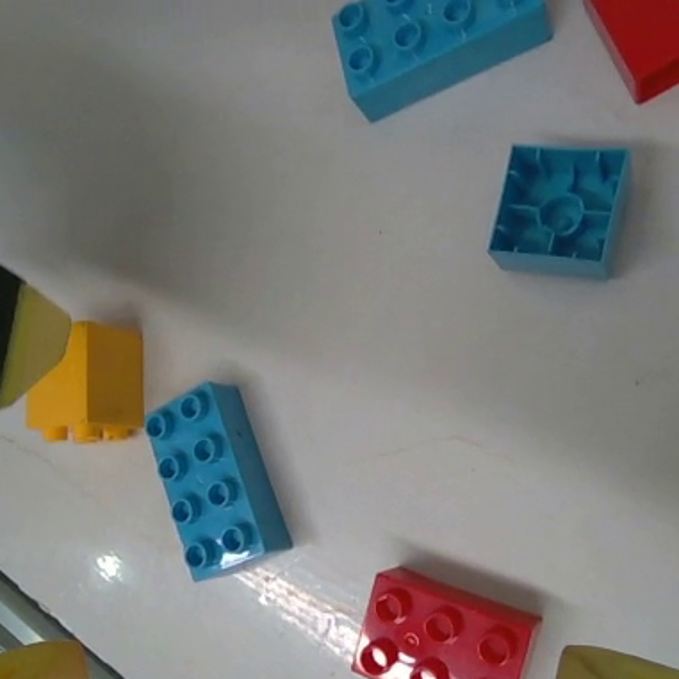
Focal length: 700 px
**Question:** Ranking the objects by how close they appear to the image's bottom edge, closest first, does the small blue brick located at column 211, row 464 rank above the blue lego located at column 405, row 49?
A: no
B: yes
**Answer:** B: yes

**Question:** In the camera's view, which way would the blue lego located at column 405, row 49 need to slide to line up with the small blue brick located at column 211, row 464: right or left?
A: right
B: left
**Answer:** B: left

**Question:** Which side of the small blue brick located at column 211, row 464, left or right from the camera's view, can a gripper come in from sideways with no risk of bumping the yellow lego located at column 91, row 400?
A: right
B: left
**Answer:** A: right

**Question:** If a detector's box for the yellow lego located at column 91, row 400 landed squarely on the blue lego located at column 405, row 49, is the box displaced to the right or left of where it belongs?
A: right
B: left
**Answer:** A: right

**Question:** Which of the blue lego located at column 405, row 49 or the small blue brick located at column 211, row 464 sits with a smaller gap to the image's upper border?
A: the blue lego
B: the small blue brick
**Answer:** A: the blue lego

